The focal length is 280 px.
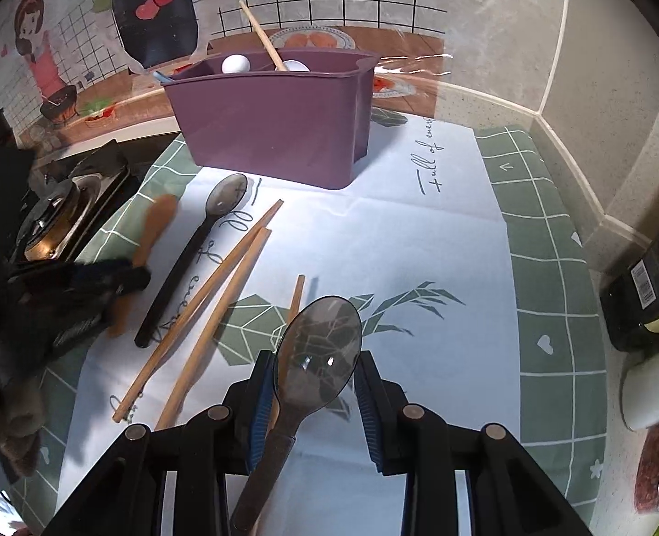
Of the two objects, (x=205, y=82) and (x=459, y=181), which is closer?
(x=205, y=82)

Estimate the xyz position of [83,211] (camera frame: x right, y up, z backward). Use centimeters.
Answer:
(-29.9, 7.6, -24.4)

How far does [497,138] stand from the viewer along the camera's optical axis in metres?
0.279

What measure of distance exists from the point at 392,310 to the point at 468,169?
187mm

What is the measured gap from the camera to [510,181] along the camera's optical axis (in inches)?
9.31

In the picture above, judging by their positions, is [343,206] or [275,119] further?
[343,206]

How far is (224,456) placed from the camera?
60 mm

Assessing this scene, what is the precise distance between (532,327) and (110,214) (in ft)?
1.314

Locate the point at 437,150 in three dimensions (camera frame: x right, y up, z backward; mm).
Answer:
(119, 130, -275)

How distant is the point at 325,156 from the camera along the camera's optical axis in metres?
0.211

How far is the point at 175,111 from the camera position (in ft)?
0.702

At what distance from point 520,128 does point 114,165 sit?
516mm

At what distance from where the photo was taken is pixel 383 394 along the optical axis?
0.086m

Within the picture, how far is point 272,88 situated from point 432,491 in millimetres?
227

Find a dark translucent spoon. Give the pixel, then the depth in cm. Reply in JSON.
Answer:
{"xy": [318, 340], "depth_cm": 12.1}

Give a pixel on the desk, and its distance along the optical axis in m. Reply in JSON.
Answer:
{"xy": [544, 258], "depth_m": 0.183}

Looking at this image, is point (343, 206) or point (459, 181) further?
point (459, 181)

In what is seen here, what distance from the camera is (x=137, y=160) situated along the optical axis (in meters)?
0.293

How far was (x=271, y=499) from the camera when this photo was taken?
10.7 centimetres
